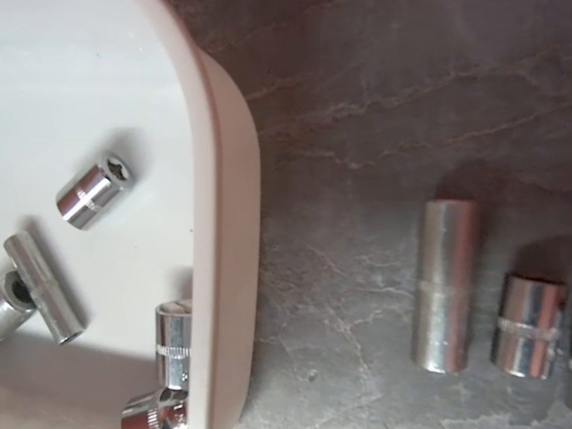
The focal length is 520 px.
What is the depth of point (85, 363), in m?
0.222
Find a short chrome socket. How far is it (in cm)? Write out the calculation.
Position in the image: (531, 315)
Endpoints: (519, 376), (537, 280)
Size in the image = sqrt((537 - 519)^2 + (376 - 280)^2) = 98 px
Physical size ≈ 2.6 cm
Distance = focal length * physical size / size in the image = 520 * 2.6 / 98 = 13.8 cm
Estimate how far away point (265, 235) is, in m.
0.185
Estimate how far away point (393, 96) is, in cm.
16.3
